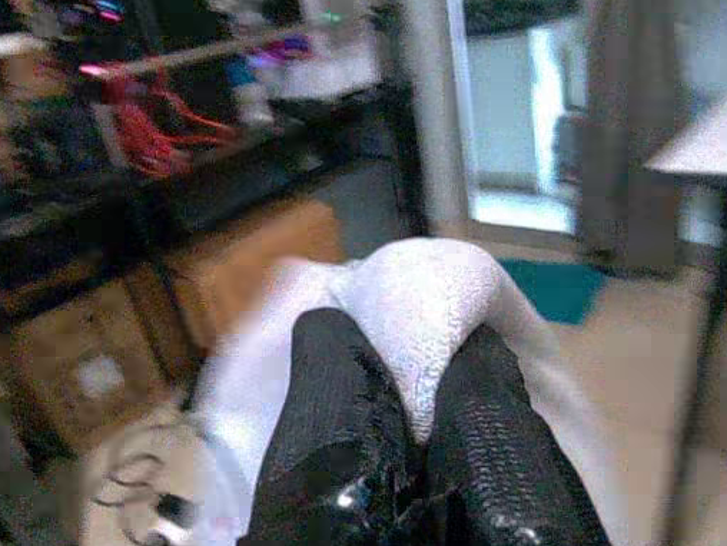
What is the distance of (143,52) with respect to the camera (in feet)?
3.618

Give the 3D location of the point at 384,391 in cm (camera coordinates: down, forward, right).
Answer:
(1.4, 6.9, 0.2)

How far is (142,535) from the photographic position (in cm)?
117.2

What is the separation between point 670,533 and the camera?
84.9 cm

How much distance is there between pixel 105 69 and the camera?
3.136 ft

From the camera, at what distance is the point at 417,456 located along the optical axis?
0.065m

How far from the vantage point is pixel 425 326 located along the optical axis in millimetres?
77

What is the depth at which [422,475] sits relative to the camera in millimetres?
64

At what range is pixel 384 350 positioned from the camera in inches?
2.97

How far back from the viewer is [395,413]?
6.7 cm
